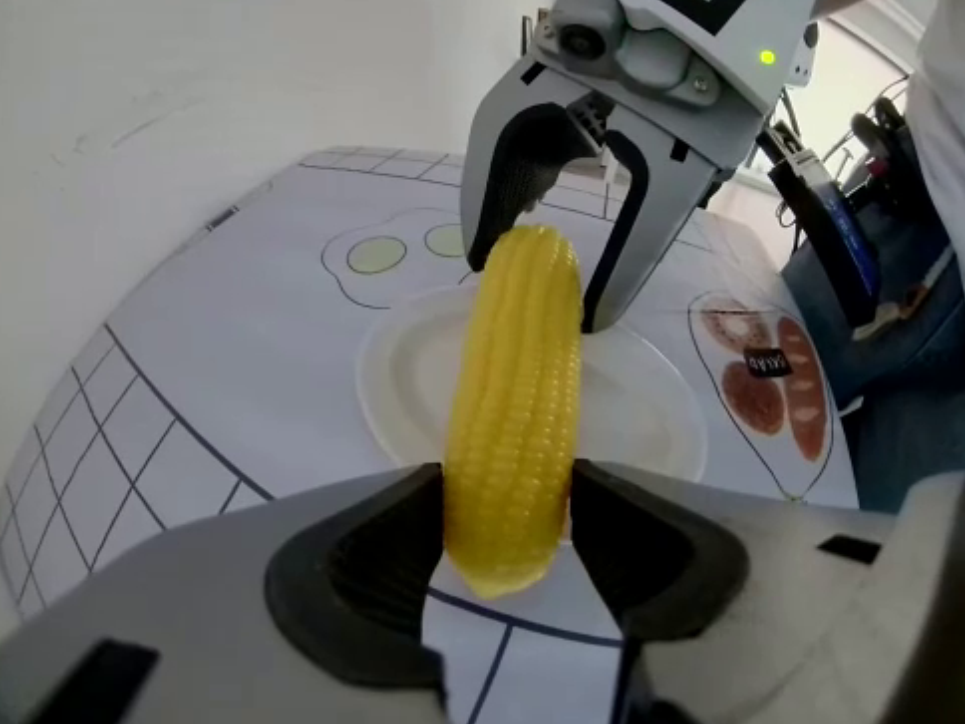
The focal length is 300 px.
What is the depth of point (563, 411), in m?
0.100
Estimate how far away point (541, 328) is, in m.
0.115
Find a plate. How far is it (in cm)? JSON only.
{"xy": [648, 413], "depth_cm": 14.2}
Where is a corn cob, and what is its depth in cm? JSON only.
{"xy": [521, 383], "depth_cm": 10.1}
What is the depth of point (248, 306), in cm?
17.7
